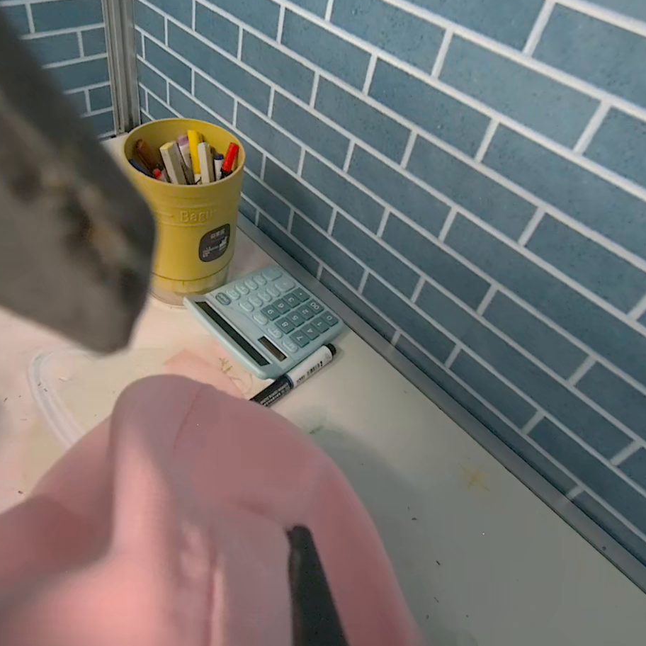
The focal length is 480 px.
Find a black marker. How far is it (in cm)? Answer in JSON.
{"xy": [317, 360], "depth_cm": 49.8}
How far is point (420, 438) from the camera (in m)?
0.472
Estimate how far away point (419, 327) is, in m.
0.515
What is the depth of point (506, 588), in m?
0.389
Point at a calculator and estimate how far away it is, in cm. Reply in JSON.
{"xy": [261, 314], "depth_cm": 51.8}
